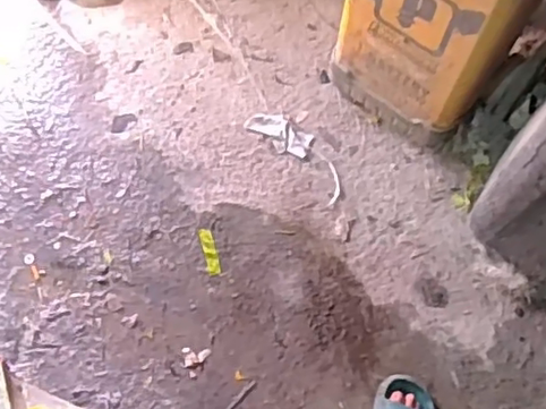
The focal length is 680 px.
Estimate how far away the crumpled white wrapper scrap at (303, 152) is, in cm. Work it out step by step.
Endpoints: (254, 114), (340, 197)
Physical size ~ 25.9 cm
Size in pixels = sqrt((340 - 254)**2 + (197 - 114)**2) = 120 px
Distance from the camera = focal length * physical size / size in pixels = 680 * 25.9 / 120 = 146.8 cm
